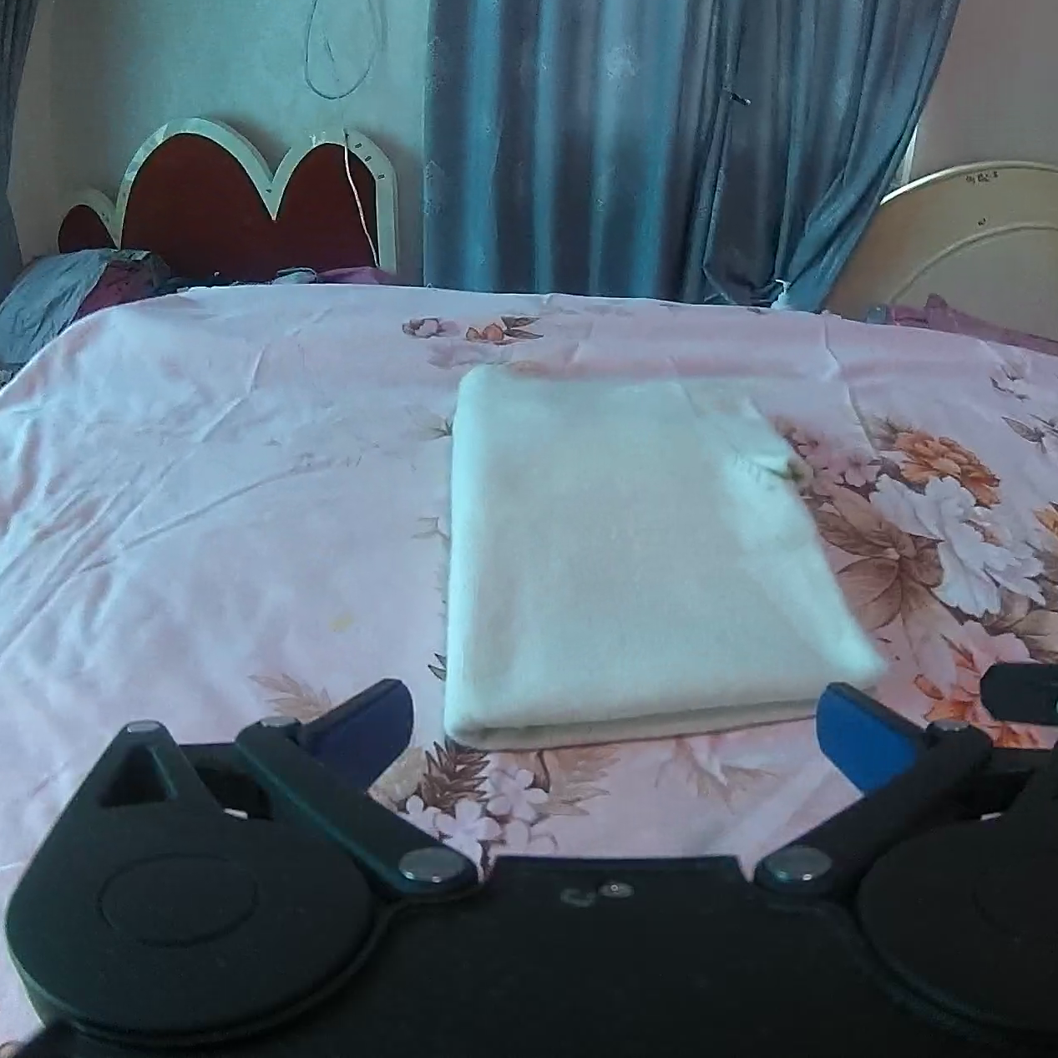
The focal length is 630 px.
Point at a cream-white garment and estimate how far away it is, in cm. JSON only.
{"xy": [634, 549], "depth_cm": 28.3}
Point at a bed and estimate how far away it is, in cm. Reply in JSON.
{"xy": [174, 474], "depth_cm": 34.4}
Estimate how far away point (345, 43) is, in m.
1.190
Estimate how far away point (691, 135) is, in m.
1.341
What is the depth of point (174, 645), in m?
0.241
